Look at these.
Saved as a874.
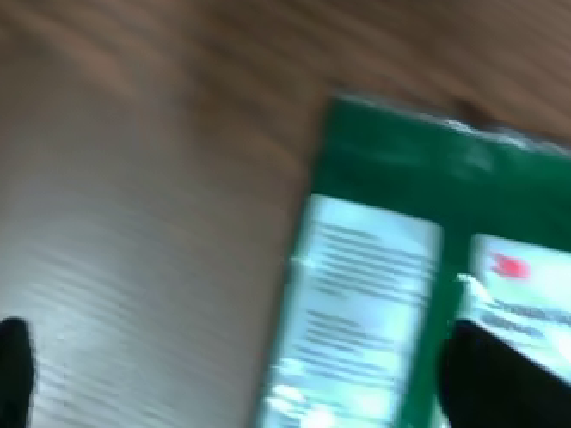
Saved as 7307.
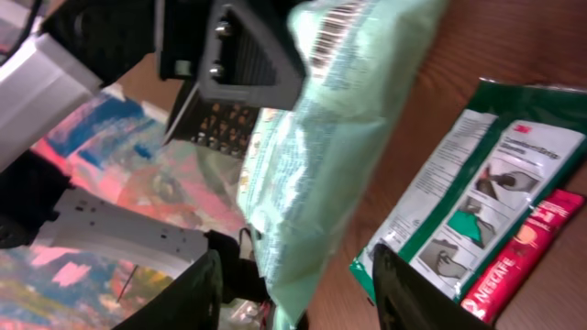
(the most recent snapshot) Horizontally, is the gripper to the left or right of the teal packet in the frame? left
